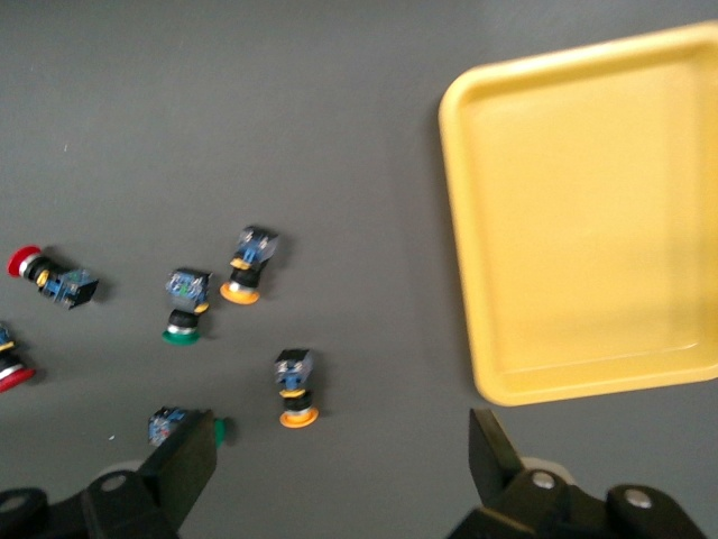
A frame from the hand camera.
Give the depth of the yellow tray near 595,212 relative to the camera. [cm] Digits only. 42.8
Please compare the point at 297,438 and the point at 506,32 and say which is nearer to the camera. point at 506,32
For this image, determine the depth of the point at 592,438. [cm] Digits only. 48.6
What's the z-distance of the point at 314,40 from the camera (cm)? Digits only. 41.1
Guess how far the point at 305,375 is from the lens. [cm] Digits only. 46.6
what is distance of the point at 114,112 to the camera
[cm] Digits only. 43.9
